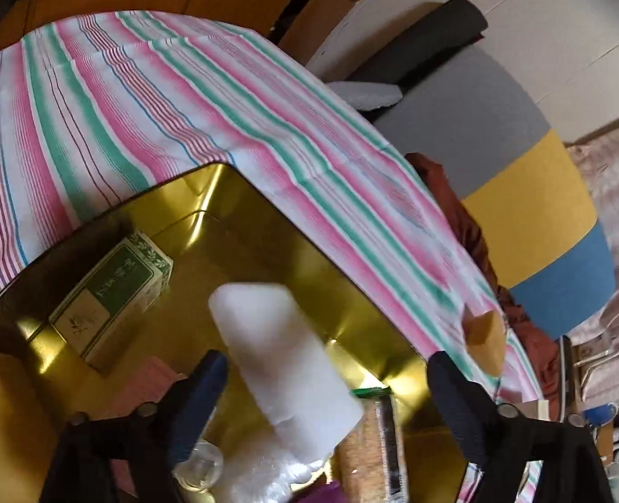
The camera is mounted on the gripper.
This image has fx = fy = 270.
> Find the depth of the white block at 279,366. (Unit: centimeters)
12 cm
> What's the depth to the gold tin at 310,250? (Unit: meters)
0.16 m
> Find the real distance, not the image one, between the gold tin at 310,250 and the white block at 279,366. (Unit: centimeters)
7 cm
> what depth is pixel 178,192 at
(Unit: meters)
0.14 m
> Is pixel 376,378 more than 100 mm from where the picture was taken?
yes
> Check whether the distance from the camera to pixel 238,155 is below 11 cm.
no
